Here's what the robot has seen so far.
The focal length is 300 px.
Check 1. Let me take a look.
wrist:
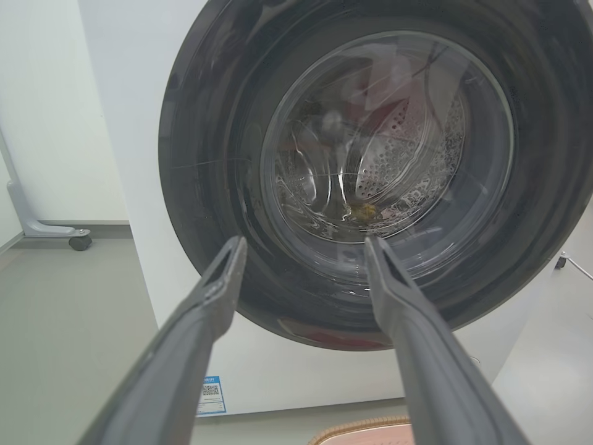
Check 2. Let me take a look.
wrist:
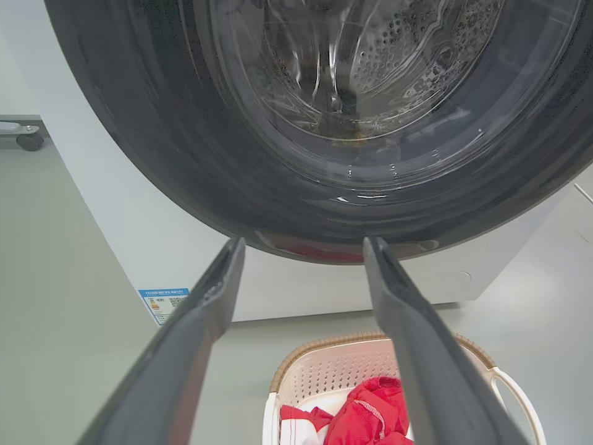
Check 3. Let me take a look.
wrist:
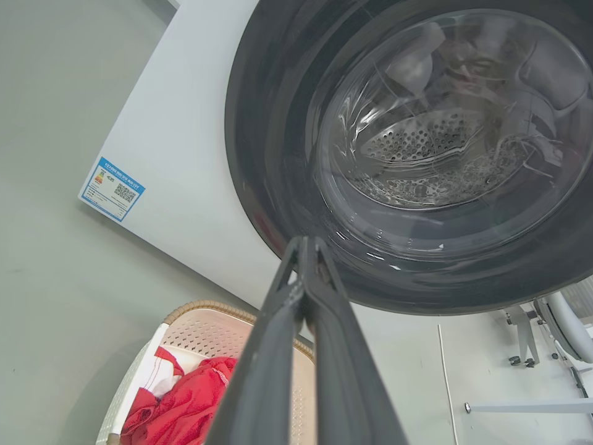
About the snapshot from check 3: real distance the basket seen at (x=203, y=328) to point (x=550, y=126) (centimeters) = 49.8
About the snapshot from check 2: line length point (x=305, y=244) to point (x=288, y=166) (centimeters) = 8.9
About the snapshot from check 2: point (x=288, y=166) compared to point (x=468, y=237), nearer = point (x=288, y=166)
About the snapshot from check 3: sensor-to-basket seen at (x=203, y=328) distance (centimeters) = 44.7
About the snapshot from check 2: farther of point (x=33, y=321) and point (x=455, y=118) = point (x=33, y=321)
